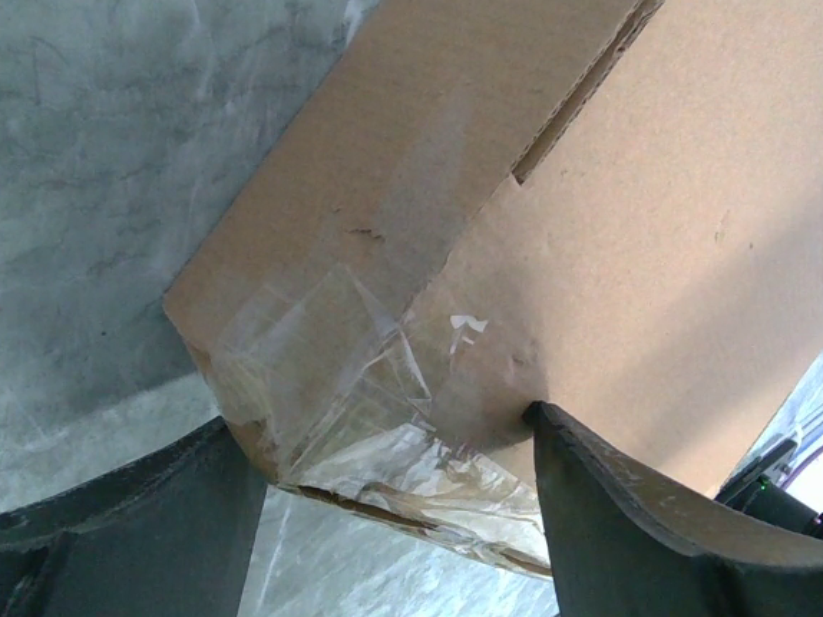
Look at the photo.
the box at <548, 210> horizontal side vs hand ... right
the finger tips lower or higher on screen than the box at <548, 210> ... lower
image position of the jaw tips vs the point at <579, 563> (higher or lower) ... higher
